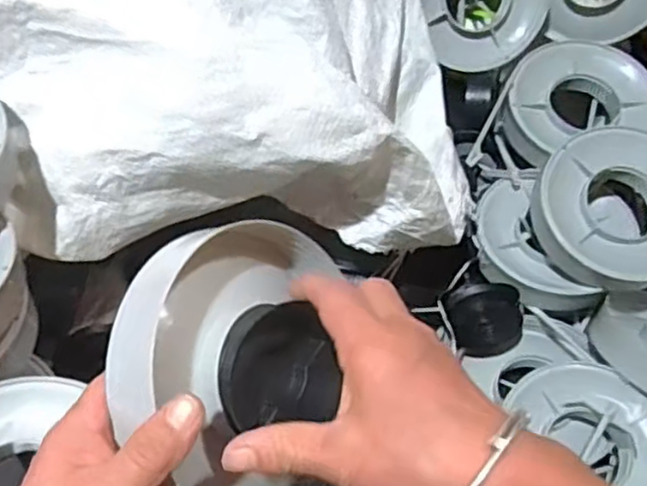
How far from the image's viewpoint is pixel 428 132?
652 mm

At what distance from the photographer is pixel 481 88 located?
0.780m

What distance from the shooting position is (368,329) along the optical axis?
28.9 centimetres

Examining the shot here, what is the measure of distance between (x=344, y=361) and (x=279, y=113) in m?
0.230

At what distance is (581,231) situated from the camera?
663 mm

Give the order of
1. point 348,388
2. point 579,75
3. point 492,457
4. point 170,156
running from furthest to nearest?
point 579,75 → point 170,156 → point 348,388 → point 492,457

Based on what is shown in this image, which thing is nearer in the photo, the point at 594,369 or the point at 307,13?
the point at 307,13

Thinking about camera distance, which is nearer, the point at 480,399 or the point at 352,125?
the point at 480,399

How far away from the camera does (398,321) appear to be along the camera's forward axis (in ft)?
0.972

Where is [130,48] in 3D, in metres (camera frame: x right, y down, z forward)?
(-0.132, -0.131, 0.459)

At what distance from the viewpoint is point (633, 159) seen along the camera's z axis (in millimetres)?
690

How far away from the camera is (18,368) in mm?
433

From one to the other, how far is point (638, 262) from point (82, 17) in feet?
1.747

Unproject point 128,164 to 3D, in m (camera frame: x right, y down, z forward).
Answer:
(-0.135, -0.054, 0.460)

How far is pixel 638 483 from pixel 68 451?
0.507 meters

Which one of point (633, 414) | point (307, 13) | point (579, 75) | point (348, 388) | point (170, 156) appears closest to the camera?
point (348, 388)

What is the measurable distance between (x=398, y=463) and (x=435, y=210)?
0.317 m

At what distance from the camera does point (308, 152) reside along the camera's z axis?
479 millimetres

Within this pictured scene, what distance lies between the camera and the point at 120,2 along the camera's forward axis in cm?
49.1

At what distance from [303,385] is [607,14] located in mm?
646

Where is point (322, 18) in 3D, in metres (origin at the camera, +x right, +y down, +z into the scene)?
(-0.002, -0.170, 0.533)

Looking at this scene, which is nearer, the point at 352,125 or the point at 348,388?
the point at 348,388

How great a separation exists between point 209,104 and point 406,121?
0.256 meters
